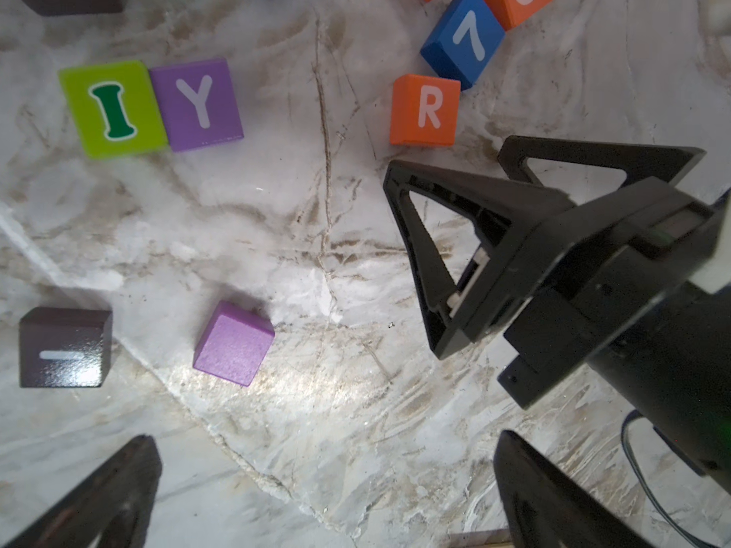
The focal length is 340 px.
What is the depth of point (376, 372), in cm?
21.0
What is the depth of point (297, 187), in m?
0.169
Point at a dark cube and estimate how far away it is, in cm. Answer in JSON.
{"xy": [64, 348], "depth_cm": 14.1}
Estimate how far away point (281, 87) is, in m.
0.156
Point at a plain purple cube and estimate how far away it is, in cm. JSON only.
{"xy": [234, 344], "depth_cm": 16.2}
